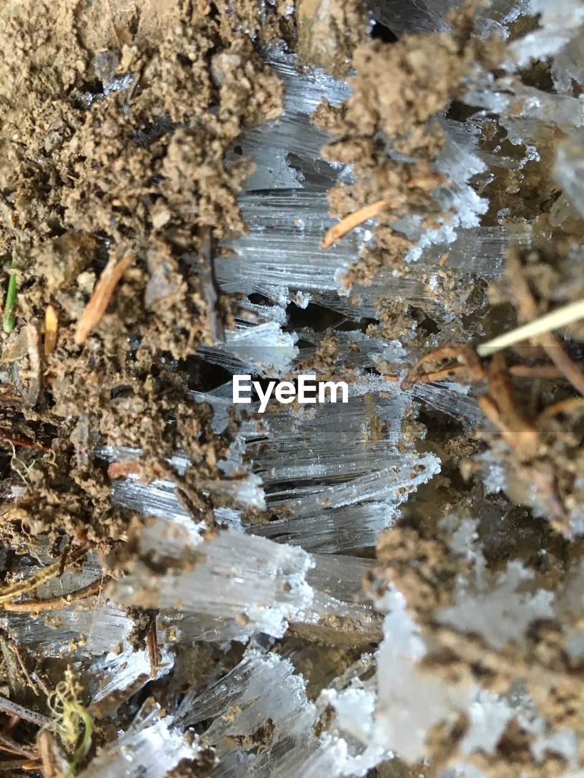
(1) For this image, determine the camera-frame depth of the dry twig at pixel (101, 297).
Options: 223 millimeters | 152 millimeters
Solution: 152 millimeters
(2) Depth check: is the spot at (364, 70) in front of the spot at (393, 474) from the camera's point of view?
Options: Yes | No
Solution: Yes
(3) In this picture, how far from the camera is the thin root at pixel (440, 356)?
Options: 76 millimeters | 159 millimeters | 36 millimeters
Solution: 159 millimeters
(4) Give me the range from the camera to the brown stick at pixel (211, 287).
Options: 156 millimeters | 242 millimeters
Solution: 156 millimeters
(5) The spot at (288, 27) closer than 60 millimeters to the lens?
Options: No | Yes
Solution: No
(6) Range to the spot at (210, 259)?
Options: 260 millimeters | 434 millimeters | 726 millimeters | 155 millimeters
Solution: 155 millimeters
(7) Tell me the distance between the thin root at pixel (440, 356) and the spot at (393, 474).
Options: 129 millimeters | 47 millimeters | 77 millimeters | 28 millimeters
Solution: 28 millimeters
